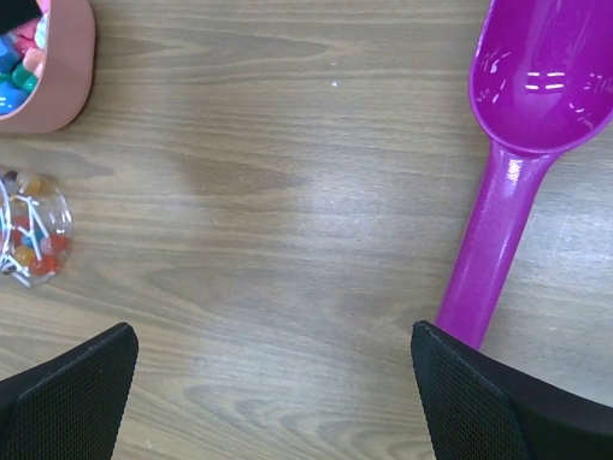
Operator: Under 9 cm from my fingertips to the magenta scoop @ (x=560, y=45)? (yes/no)
Robot: No
Operator: Is the pink tray @ (x=54, y=102) still farther away than 9.5 cm along the line the tool tip is pointing? (yes/no)
Robot: Yes
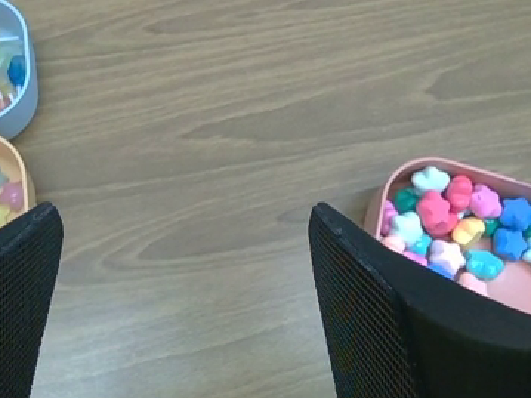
Operator: Under 14 cm from my fingertips to the pink tray @ (x=516, y=287)? (yes/no)
Robot: No
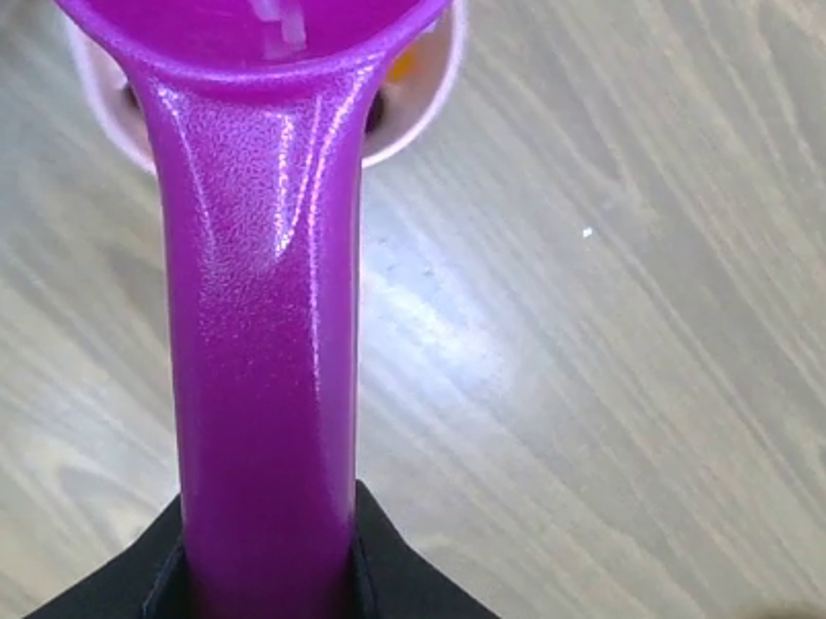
Operator: Under 10 cm from my fingertips to the magenta scoop @ (x=255, y=79)? (yes/no)
Robot: Yes
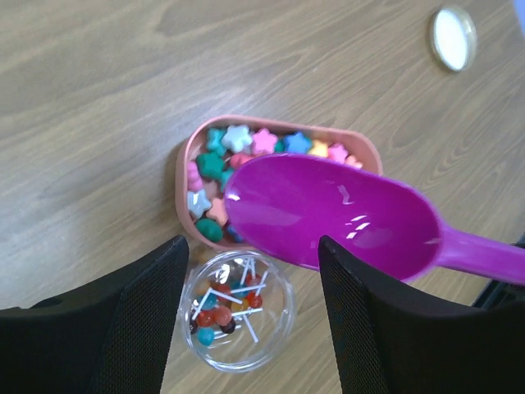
Operator: Under 10 cm from my fingertips to the pink tray @ (x=356, y=143)? (yes/no)
Robot: No
